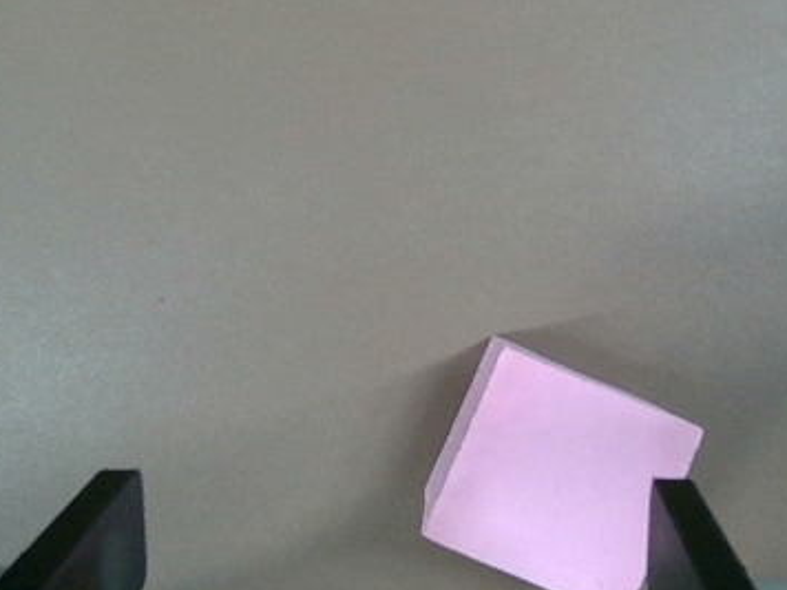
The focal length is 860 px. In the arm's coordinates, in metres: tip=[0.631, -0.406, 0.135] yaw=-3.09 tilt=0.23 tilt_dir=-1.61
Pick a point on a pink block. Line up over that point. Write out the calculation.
Pink block: pixel (549, 462)
Where the gripper would land: (415, 429)
Offset right in the image ≈ 0.039 m
Offset up in the image ≈ -0.002 m
Image right, in the arm's axes = (cos(yaw), sin(yaw)) = (cos(-3.09), sin(-3.09)) = (-0.999, -0.052)
Image up, in the arm's axes = (-sin(yaw), cos(yaw)) = (0.052, -0.999)
Move = offset right × image right + offset up × image up = 0.039 × (-0.999, -0.052) + (-0.002) × (0.052, -0.999) = (-0.039, 0.000) m
New position = tip + move = (0.631, -0.406) + (-0.039, 0.000) = (0.592, -0.406) m
Length of the move = √((-0.039)² + 0.000²) = 0.039 m
Lined up before the move (within 0.02 m)? 0.039 ≥ 0.02, so no
